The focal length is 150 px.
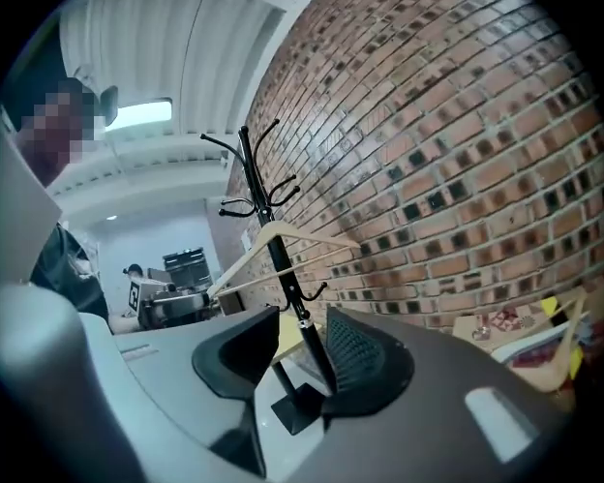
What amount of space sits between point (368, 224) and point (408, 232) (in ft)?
0.450

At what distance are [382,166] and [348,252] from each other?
1.088 feet

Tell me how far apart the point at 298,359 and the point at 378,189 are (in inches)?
71.75

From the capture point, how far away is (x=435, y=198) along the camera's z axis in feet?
0.962

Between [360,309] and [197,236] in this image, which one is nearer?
[360,309]

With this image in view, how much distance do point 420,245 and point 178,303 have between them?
22.21 inches

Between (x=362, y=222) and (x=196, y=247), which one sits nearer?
(x=362, y=222)

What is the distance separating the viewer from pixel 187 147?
51.13 inches

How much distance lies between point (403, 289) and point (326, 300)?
16.44 inches

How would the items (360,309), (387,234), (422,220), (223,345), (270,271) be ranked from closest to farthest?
(223,345) < (422,220) < (387,234) < (360,309) < (270,271)

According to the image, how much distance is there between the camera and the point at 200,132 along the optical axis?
4.184ft

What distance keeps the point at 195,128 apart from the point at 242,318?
2092 mm

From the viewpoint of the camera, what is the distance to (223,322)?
67 mm

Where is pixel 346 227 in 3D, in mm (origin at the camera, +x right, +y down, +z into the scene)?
(170, -52, 550)

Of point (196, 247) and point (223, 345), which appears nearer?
point (223, 345)

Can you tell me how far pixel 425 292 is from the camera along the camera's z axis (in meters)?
0.359

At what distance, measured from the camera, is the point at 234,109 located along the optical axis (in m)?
1.194

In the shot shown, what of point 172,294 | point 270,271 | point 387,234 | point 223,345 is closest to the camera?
point 223,345

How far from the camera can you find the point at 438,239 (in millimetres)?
308

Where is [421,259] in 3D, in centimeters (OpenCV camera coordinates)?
(34.9, 5.6, 35.7)

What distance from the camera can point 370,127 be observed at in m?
0.364

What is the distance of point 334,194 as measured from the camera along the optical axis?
55.1 cm

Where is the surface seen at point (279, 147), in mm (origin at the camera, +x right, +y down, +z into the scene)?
(-133, -540, 753)
